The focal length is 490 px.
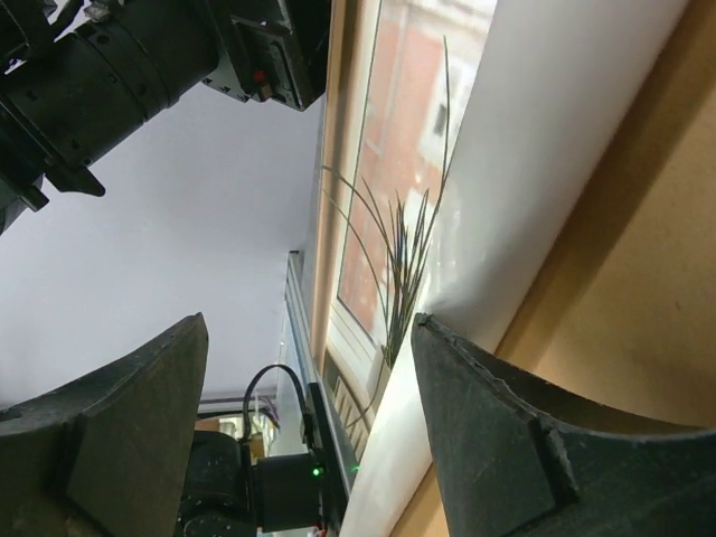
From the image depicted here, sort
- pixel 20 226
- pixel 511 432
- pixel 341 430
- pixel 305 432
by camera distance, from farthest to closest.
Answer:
pixel 20 226
pixel 305 432
pixel 341 430
pixel 511 432

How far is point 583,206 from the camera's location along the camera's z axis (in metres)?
0.143

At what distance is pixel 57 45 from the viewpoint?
227mm

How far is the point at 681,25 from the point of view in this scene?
0.114 meters

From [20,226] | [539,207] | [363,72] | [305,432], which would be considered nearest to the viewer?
[539,207]

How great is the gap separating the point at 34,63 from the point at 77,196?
364 mm

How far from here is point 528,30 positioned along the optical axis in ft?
0.381

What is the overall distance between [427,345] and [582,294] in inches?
1.93

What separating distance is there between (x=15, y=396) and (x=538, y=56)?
84.9cm

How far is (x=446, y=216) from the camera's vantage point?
0.151 m

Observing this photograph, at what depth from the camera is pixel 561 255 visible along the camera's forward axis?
0.152 metres

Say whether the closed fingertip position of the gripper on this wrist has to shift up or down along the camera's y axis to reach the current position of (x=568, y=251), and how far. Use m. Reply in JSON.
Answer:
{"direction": "up", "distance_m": 0.022}

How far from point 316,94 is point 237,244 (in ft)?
1.238

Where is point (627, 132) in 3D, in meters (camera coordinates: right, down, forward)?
(0.068, -0.034, 0.128)

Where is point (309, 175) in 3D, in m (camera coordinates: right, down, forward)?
(-0.062, -0.117, 0.602)

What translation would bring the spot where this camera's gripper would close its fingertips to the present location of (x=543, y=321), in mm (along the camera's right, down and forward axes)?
(74, 0, 12)

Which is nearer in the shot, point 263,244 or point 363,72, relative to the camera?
point 363,72

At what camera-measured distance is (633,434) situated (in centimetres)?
6.3

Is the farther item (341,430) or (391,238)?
(341,430)

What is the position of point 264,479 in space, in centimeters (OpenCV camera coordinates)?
(-8.1, 18.2, 40.9)

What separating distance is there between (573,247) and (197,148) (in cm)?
48.7

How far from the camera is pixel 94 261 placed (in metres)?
0.596

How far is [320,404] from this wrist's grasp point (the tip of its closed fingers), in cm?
34.0

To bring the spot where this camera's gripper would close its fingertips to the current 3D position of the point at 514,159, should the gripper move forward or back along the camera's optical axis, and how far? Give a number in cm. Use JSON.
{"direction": "back", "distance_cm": 1.9}

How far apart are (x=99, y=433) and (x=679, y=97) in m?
0.136

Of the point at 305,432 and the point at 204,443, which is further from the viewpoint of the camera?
the point at 305,432

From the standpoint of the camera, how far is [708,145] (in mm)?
109
